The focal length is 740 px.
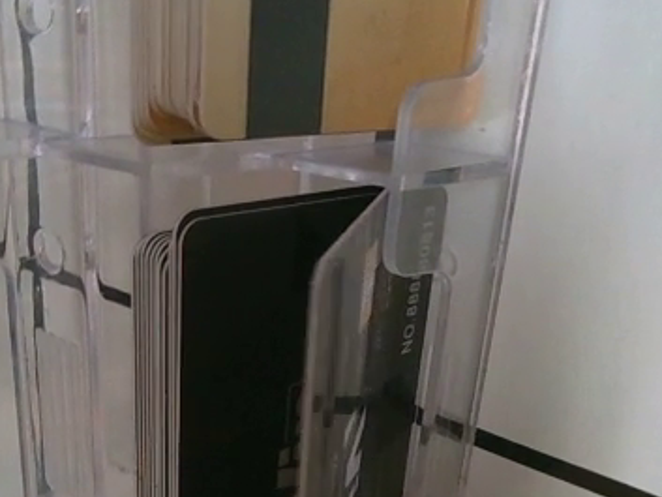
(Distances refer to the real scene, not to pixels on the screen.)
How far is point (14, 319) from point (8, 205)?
3.4cm

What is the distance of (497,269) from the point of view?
12.8 cm

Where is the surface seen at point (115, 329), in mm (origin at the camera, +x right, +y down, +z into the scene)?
(-55, 21, 187)

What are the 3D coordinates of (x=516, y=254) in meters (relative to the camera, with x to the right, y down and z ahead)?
(0.031, 0.001, 0.125)

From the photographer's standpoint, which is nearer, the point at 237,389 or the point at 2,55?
the point at 237,389

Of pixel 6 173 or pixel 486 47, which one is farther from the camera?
pixel 6 173

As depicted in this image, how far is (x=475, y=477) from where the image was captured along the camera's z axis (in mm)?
137

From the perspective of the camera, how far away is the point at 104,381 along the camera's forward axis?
0.195m

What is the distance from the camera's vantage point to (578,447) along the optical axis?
4.93 inches

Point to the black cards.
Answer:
(227, 383)

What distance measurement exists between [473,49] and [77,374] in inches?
5.65

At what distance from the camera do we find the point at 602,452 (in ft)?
0.404

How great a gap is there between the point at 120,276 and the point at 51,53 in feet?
0.182

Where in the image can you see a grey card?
(361,402)

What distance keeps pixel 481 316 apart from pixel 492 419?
0.066 feet

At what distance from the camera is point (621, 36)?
111 millimetres

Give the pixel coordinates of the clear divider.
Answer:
[199, 152]

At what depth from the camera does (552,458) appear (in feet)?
0.421

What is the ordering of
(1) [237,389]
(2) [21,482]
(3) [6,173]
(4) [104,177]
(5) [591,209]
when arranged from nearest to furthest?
(1) [237,389], (5) [591,209], (4) [104,177], (3) [6,173], (2) [21,482]

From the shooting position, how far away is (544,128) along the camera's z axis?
0.119 meters
